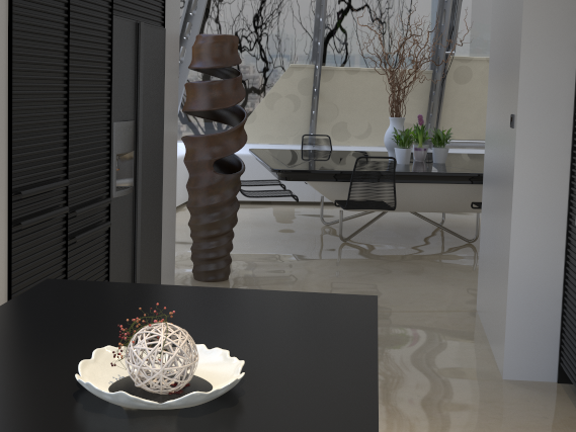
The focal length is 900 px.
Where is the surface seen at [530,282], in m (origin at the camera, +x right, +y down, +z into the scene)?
(1.24, 0.34, 4.57)

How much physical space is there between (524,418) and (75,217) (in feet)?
7.43

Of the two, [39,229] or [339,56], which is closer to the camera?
[39,229]

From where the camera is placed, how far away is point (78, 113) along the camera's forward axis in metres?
4.18

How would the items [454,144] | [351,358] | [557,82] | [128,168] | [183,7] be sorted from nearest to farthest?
[351,358] → [557,82] → [128,168] → [183,7] → [454,144]

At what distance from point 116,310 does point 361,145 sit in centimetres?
939

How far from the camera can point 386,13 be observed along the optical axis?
10988mm

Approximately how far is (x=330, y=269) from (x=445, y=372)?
104 inches

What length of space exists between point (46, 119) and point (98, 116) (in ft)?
2.16

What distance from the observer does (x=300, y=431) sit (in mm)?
1612

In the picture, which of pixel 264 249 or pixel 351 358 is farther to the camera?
pixel 264 249

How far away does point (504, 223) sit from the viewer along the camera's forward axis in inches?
189

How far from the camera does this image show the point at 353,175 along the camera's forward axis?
7.48 m

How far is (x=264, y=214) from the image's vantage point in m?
10.2

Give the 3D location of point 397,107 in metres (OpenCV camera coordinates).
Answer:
(1.10, -1.09, 8.97)

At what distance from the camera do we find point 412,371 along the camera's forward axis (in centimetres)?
473

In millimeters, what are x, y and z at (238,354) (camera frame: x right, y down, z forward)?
(-112, 313, 2053)

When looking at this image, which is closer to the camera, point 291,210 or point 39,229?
point 39,229

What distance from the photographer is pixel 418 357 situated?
16.4ft

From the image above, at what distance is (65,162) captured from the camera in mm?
4043

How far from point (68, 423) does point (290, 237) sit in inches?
283

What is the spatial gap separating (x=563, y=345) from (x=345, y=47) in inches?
282

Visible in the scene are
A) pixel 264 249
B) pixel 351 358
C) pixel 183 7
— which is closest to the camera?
pixel 351 358
